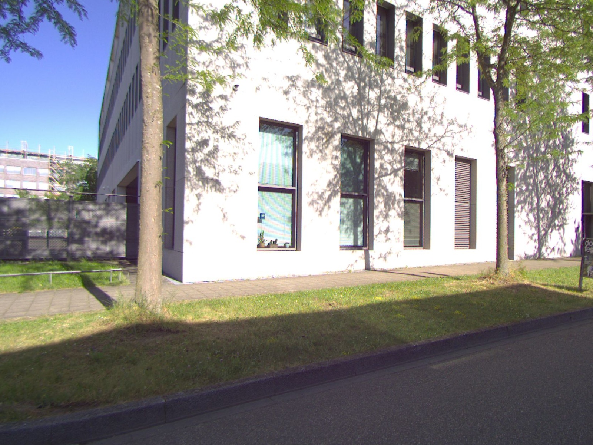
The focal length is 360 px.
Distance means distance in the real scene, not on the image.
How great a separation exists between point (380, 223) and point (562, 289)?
5.99 meters

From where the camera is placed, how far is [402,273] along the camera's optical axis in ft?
35.2

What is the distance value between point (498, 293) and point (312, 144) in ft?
21.9

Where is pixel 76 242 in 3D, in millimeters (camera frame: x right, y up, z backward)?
(-8173, -706, -13598)

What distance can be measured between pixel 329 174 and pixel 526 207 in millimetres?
12170

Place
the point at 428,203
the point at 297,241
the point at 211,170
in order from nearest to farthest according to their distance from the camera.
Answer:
the point at 211,170 < the point at 297,241 < the point at 428,203

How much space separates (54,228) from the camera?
13.2 meters

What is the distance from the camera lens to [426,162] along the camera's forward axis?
14655 mm

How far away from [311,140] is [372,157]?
8.52ft

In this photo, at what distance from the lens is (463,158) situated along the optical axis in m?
16.2

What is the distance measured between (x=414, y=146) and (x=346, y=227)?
4.62 metres

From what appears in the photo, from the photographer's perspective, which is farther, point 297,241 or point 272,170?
point 272,170

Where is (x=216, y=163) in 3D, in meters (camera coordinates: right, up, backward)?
(-2.19, 1.56, -10.05)

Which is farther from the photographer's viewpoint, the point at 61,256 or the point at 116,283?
the point at 61,256

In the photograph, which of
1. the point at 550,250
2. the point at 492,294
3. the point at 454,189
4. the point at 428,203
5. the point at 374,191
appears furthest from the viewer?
the point at 550,250

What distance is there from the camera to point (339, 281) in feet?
29.5

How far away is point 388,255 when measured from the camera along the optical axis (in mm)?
13342

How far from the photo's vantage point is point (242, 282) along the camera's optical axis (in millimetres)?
8622

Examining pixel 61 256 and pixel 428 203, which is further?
pixel 428 203

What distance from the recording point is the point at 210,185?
391 inches

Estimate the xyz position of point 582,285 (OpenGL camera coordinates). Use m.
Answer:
(6.78, -1.43, -8.62)

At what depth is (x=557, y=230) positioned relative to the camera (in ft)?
65.3

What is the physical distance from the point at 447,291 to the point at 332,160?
5.90 m
